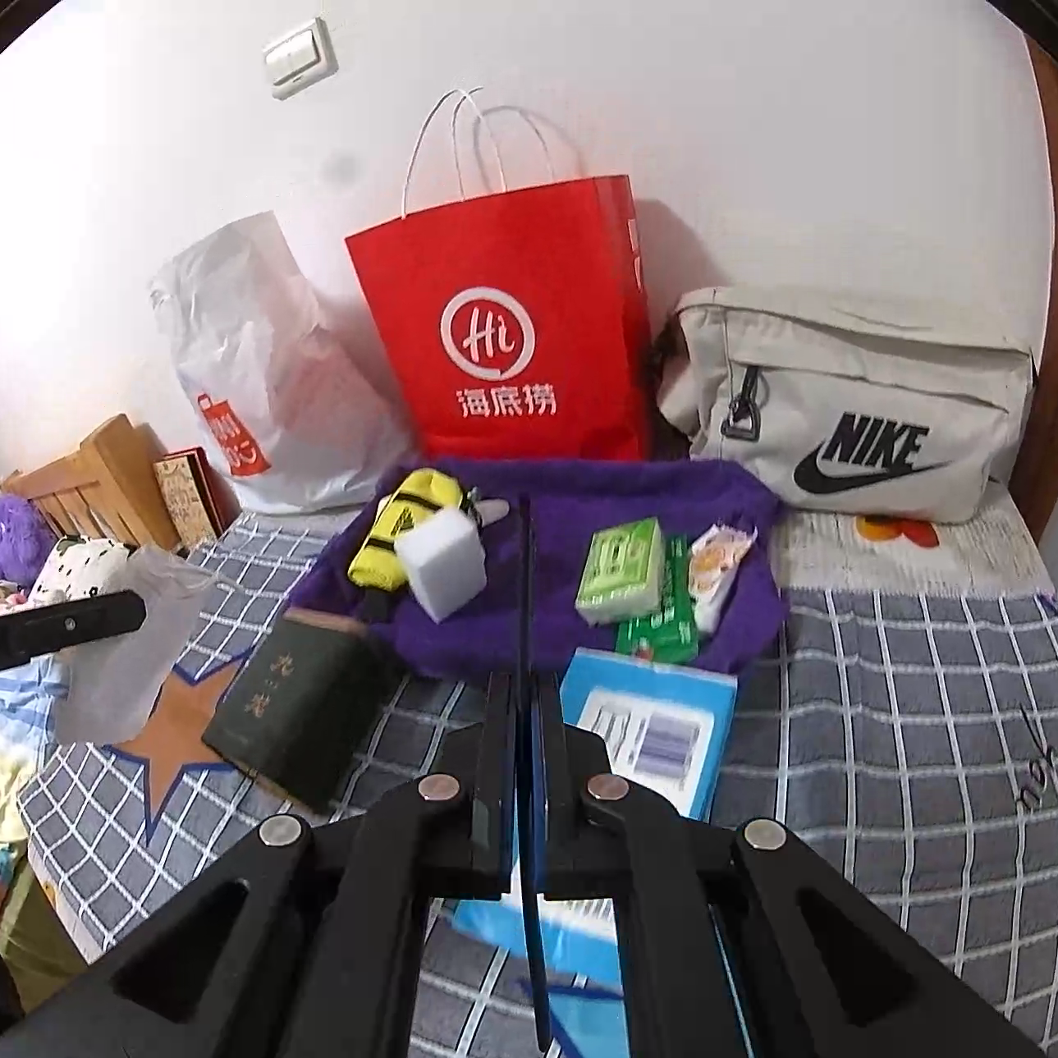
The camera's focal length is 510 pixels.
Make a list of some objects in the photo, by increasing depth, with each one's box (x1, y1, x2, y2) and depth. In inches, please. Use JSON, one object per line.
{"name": "blue and white package", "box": [453, 649, 737, 987], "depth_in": 8.7}
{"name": "dark green box", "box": [202, 609, 401, 812], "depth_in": 10.4}
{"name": "beige Nike bag", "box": [674, 287, 1033, 523], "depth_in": 12.4}
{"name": "white sponge cube", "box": [394, 507, 487, 622], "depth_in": 12.8}
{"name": "green tissue pack", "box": [575, 518, 665, 625], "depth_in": 12.9}
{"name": "red paper bag", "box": [346, 176, 650, 460], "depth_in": 15.0}
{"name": "white plastic bag", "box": [151, 213, 410, 514], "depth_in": 17.0}
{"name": "purple towel", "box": [291, 459, 786, 680], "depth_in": 17.7}

